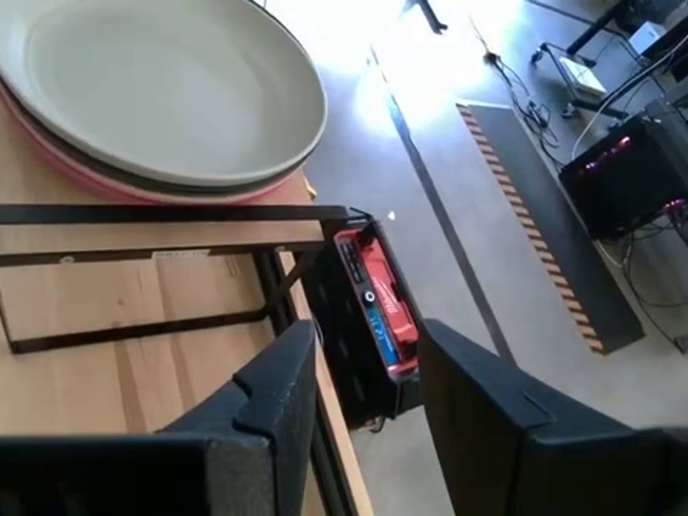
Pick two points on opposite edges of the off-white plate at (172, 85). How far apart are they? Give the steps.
Physical size ≈ 18.3 cm
Opposite edges: (13, 93), (323, 93)
Apparent size = 323 - 13 = 310 px
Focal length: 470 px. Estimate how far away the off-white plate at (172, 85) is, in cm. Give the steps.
Distance from the camera = focal length × physical size / apparent size = 470 × 18.3 / 310 = 27.7 cm
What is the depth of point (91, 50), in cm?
27.9
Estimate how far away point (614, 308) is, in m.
2.306
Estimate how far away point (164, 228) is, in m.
0.276
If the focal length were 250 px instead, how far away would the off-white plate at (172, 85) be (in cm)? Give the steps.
Distance from the camera = focal length × physical size / apparent size = 250 × 18.3 / 310 = 14.8 cm
